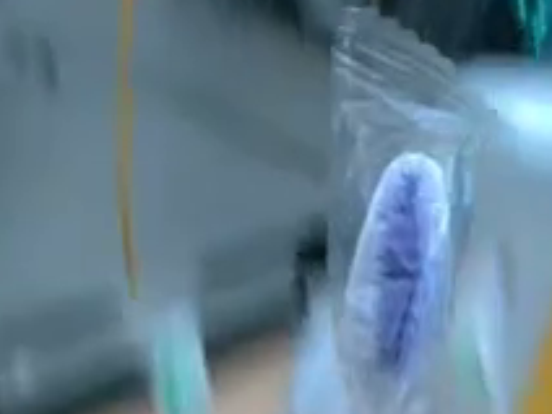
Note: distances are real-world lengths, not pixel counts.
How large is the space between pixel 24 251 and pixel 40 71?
146.5 centimetres

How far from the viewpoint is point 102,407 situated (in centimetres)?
46.6

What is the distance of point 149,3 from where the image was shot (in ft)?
15.319

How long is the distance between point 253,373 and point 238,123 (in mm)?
2860

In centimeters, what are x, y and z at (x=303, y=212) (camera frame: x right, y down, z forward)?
(8.9, 2.3, 272.6)

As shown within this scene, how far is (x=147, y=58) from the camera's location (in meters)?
3.905

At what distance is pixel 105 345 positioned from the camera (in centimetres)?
192.4

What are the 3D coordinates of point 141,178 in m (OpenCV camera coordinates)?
(-0.432, -0.085, 2.779)

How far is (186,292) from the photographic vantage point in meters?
2.175

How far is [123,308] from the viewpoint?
2073 mm

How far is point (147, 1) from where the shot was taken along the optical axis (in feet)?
15.445

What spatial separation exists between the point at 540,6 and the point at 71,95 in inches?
95.09

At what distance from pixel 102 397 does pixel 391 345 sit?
40.6 cm

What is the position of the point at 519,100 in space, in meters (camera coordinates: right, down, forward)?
(0.111, -0.047, 0.388)

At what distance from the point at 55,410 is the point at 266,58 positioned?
3831mm

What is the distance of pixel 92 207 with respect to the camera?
2536 mm

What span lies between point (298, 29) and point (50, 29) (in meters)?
1.354

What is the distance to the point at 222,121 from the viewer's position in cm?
335.4
